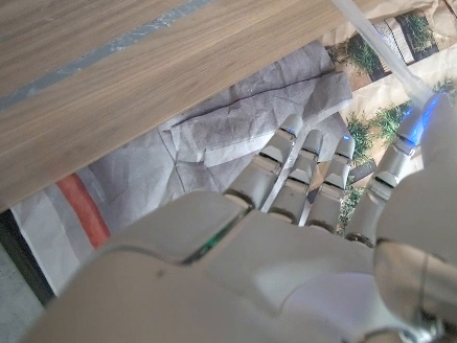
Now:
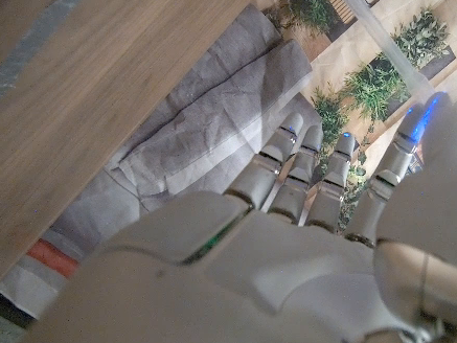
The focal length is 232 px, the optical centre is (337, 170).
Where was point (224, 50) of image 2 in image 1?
[287, 66]
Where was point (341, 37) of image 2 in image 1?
[380, 80]
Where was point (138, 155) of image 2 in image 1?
[190, 125]
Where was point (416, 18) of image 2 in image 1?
[440, 83]
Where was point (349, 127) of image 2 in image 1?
[372, 151]
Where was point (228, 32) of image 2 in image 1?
[294, 54]
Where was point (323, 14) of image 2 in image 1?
[370, 60]
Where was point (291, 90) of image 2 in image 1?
[331, 109]
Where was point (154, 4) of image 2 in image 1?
[266, 11]
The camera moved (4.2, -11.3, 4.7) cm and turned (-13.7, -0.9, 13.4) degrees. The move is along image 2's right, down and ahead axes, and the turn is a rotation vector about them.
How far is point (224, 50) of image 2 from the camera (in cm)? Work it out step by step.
Match in image 1: (287, 66)
Lens distortion: small, but non-square pixels can throw off triangulation
Depth ≈ 46.1 cm
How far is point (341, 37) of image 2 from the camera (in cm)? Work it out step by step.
Match in image 1: (380, 80)
Lens distortion: small, but non-square pixels can throw off triangulation
Depth ≈ 46.8 cm
